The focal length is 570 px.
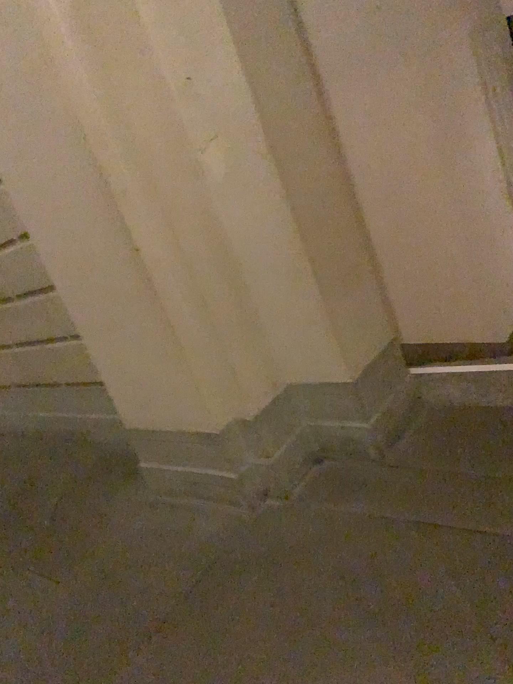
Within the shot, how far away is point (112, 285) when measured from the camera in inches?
78.5

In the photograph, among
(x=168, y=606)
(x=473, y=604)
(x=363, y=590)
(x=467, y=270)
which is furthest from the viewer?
(x=467, y=270)

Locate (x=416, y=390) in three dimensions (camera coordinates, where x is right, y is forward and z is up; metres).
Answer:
(0.68, 2.38, -0.23)

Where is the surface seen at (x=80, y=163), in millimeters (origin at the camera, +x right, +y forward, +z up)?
(-548, 1776, 537)

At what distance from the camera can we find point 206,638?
1.60 meters

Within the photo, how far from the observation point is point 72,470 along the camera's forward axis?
10.1 ft

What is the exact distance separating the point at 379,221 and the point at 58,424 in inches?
89.8

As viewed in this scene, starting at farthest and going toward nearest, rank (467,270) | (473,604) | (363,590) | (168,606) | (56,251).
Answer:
(467,270) → (56,251) → (168,606) → (363,590) → (473,604)

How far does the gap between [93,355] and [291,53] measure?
53.2 inches

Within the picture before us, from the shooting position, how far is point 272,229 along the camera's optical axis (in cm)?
190

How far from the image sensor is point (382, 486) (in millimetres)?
1934

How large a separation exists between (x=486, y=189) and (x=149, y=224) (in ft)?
10.6

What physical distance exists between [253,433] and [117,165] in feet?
3.43

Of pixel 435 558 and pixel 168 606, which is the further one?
pixel 168 606

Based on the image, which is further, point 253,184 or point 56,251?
point 56,251

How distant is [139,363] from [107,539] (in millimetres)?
759

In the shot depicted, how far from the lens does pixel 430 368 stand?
253 cm

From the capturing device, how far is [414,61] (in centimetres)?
338

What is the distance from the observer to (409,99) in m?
3.29

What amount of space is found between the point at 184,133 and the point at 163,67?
0.69ft

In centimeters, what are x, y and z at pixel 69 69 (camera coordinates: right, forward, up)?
(-54, 166, 78)

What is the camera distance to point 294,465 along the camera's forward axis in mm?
2141

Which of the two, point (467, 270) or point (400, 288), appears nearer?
point (400, 288)
